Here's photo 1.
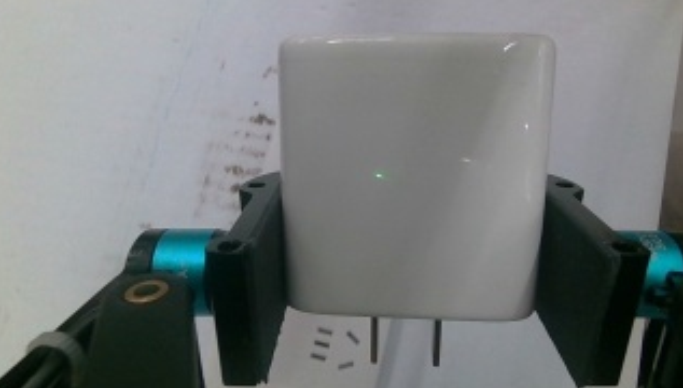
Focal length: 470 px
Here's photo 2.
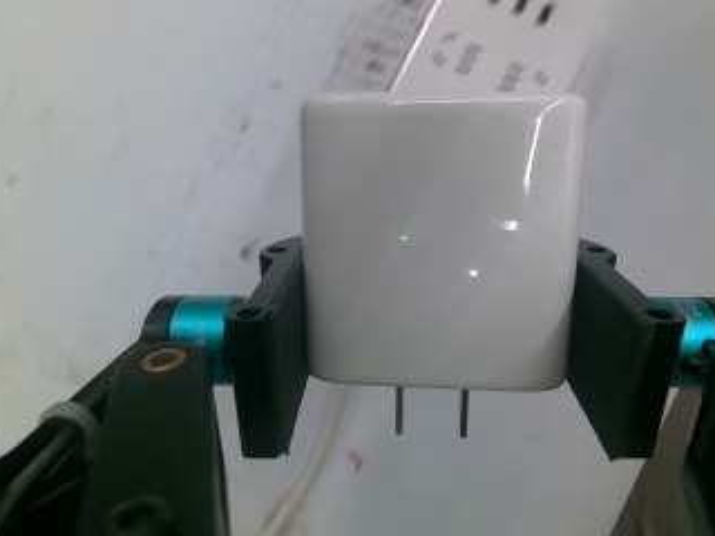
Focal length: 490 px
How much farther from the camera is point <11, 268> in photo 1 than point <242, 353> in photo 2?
21.2 cm
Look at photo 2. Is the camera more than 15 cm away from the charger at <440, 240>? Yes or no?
No
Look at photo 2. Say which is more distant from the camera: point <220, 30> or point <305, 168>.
Point <220, 30>
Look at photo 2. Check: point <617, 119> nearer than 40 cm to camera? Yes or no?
Yes
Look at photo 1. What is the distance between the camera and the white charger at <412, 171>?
8.9 cm
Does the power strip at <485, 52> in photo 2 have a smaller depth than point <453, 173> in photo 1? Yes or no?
No
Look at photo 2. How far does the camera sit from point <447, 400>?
27.6 cm
